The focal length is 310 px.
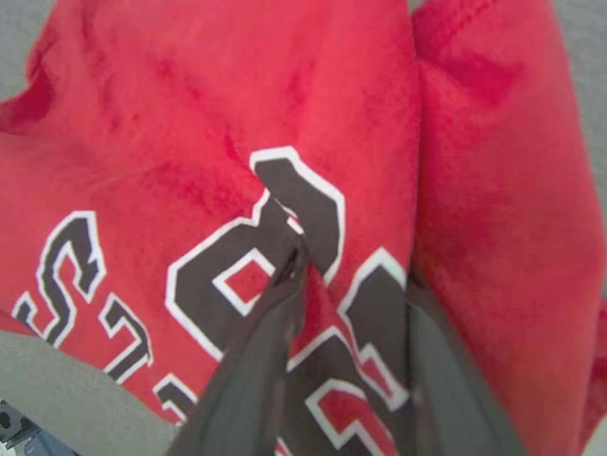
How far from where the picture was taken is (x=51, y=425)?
17.0cm

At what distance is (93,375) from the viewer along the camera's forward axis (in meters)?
0.157

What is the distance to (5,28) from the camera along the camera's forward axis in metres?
0.152

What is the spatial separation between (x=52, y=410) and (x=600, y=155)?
0.271 meters

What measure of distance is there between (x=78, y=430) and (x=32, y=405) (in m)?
0.030

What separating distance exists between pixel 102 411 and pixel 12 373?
60mm

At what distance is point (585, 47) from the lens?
91 millimetres

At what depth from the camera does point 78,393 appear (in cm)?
16.2

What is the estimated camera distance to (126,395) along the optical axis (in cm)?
15.2

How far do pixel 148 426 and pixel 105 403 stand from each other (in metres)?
0.026

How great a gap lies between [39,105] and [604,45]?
0.785 feet

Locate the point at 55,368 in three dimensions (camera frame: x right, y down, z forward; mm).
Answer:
(-123, 70, 164)

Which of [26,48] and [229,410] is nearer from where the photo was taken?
[229,410]

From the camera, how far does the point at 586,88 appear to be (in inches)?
3.60

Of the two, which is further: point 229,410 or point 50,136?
point 50,136

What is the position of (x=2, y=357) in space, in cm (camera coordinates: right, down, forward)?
(-16.0, 6.9, 17.5)

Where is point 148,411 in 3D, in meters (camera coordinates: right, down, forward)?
(-0.071, 0.084, 0.148)

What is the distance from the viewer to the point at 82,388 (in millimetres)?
161

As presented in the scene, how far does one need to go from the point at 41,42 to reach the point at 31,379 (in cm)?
16.6

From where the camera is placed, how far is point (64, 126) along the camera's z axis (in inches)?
6.08
